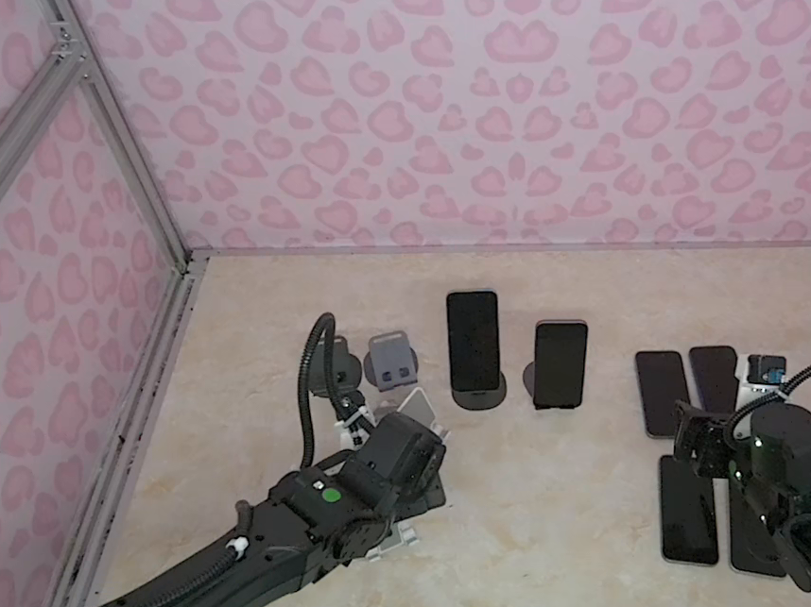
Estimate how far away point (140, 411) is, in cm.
105.4
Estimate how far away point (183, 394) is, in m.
1.050
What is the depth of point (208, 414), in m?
1.021
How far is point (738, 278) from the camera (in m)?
1.200
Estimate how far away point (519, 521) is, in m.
0.923
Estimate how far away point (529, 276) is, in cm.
120.1
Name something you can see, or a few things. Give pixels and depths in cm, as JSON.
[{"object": "grey round phone stand", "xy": [390, 362], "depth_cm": 102.8}]
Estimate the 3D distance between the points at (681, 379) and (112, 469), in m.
0.837
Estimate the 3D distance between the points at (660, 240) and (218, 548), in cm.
94.8
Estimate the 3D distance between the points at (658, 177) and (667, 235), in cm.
13.5
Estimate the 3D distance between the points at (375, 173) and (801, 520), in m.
0.792
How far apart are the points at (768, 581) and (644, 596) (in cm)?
15.7
